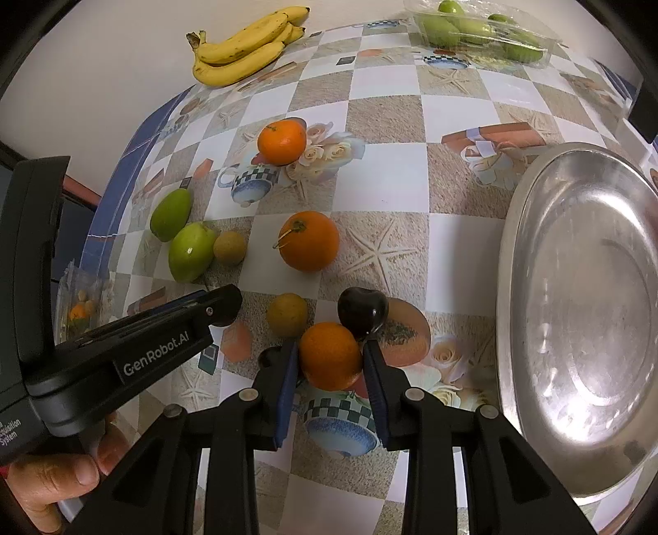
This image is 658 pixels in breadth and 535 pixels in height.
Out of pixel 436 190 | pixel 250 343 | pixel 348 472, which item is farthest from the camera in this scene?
pixel 250 343

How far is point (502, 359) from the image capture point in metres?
0.09

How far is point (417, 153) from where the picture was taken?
0.15m

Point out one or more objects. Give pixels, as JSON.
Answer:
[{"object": "steel plate", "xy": [576, 321]}]

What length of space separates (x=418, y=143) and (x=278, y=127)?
0.11 meters

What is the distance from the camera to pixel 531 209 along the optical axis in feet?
0.33

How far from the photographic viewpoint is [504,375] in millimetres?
84

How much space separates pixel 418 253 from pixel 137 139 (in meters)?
0.69

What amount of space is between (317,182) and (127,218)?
0.33 metres

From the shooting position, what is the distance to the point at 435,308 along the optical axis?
131 millimetres

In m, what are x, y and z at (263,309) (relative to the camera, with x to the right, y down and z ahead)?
(-0.044, 0.018, 0.169)

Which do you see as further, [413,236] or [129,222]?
[129,222]

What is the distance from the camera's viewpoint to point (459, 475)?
0.326 ft

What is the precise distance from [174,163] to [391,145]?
28.6 cm

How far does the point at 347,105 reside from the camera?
0.19m

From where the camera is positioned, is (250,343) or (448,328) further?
(250,343)

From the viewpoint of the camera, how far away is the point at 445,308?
0.13 m

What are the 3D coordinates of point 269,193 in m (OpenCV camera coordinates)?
(-0.047, -0.073, 0.192)
